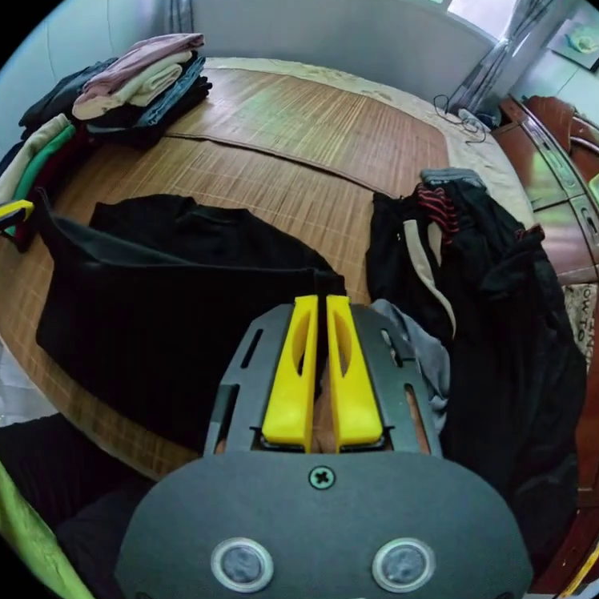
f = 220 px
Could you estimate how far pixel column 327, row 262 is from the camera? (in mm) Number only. 356
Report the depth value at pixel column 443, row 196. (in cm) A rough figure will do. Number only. 31
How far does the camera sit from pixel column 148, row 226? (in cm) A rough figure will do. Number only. 33
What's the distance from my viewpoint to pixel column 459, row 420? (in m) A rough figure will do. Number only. 0.23
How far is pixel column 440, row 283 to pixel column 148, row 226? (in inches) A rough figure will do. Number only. 20
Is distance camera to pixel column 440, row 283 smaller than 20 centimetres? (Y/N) N
